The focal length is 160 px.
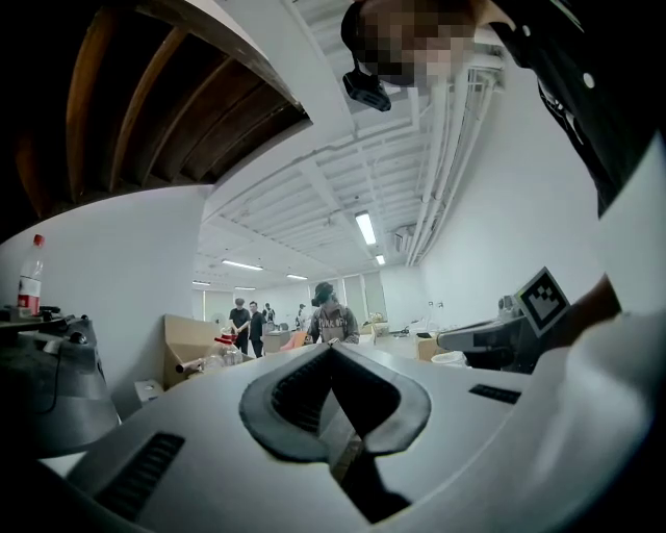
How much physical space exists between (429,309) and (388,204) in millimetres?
3340

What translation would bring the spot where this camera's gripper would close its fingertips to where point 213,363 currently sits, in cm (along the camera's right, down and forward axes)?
(-73.5, 54.1, 62.9)

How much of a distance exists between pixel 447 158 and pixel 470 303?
1.976 metres

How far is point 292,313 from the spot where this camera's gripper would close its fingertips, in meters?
4.826

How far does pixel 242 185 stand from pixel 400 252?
3.927 m

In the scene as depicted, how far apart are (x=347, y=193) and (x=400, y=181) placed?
0.751 meters

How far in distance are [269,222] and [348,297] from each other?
10.882 feet

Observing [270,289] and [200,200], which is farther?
[270,289]

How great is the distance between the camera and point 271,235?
296.0 centimetres

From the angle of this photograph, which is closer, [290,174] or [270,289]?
[290,174]

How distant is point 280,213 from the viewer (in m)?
2.318

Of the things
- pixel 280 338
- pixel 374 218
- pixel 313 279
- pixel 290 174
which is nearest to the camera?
pixel 290 174

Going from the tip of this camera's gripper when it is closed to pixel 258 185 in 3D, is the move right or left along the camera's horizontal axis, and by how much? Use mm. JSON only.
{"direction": "left", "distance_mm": 744}

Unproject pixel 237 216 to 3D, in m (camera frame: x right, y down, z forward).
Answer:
(-1.464, -0.804, 2.160)

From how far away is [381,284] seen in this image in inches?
178.99

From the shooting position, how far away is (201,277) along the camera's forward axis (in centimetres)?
384.6

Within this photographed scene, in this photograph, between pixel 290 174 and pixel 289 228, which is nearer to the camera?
pixel 290 174

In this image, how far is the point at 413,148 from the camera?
1356 millimetres

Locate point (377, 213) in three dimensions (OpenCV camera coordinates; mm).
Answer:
(707, -841, 2326)

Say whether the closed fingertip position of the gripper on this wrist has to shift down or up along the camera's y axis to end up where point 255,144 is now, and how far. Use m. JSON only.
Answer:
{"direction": "up", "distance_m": 1.147}

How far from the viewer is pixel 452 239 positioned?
88.06 inches

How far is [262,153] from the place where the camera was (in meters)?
1.065

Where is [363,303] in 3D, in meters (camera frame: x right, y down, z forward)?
(0.974, 1.106, 4.695)

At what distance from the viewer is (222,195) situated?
1383mm

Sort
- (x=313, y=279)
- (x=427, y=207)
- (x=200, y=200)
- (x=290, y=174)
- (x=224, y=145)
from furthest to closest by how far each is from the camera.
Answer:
(x=313, y=279) > (x=427, y=207) > (x=290, y=174) > (x=200, y=200) > (x=224, y=145)

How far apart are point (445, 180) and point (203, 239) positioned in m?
3.942

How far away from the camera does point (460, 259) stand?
2.042m
